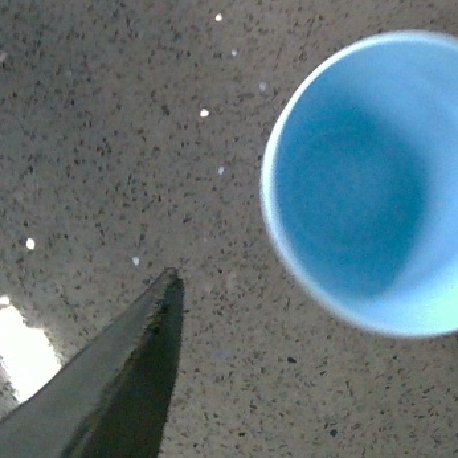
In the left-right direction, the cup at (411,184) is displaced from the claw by 0.043 meters right.
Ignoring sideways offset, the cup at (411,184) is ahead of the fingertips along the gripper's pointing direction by 0.117 meters.
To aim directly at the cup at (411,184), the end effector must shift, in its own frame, down.
